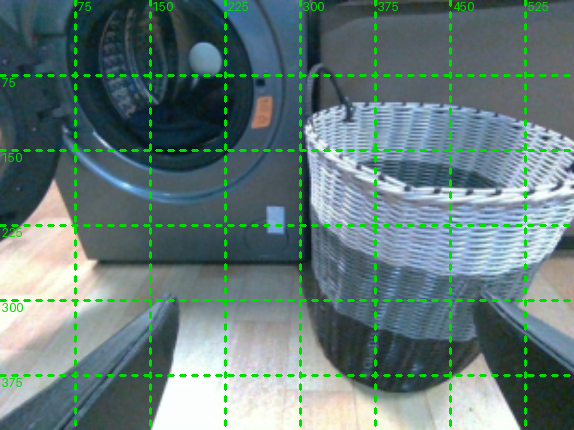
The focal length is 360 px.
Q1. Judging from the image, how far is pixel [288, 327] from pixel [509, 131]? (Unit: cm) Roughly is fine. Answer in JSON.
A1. {"result_cm": 58}

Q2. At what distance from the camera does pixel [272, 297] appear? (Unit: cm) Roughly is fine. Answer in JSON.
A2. {"result_cm": 86}

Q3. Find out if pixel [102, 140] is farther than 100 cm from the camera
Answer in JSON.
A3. {"result": false}

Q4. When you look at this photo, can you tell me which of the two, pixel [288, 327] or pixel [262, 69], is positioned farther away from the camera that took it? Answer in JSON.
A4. {"result": "pixel [288, 327]"}

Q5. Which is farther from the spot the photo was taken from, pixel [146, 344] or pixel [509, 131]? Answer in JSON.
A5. {"result": "pixel [509, 131]"}

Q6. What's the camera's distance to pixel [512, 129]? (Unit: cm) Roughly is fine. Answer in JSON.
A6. {"result_cm": 62}

